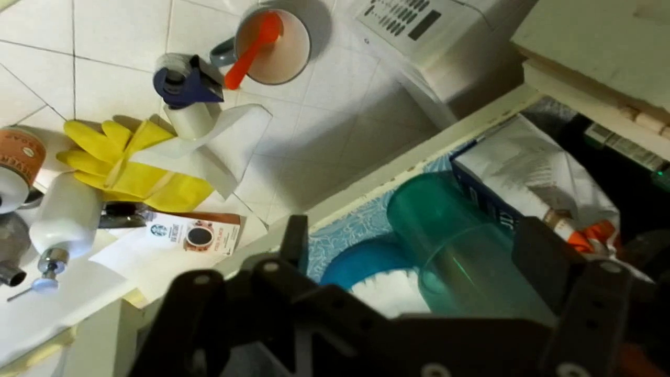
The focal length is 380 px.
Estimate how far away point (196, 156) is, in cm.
59.4
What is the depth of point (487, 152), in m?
0.311
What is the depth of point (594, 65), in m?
0.255
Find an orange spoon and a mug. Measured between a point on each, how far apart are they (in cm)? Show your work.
Orange spoon: pixel (270, 25), depth ~ 52.9 cm
Mug: pixel (282, 58), depth ~ 53.5 cm
Offset across the image ~ 4.6 cm
Depth offset = 53.5 - 52.9 = 0.6 cm
Straight-line distance = sqrt(offset across the image**2 + depth offset**2) = sqrt(4.6**2 + 0.6**2) = 4.6 cm
